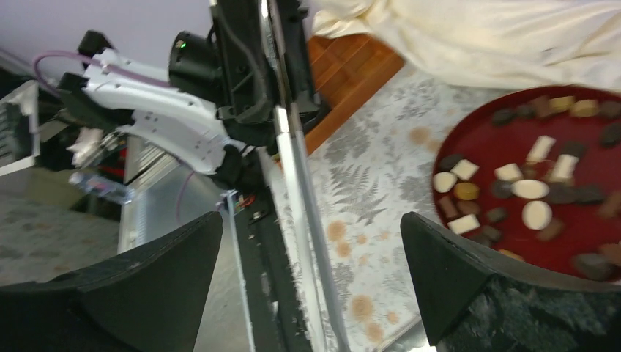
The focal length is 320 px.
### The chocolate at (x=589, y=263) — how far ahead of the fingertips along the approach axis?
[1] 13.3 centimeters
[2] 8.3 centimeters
2

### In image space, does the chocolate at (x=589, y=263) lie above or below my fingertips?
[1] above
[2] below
2

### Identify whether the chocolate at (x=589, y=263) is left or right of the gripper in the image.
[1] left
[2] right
2

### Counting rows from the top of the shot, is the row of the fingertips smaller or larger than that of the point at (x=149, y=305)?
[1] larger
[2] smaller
2

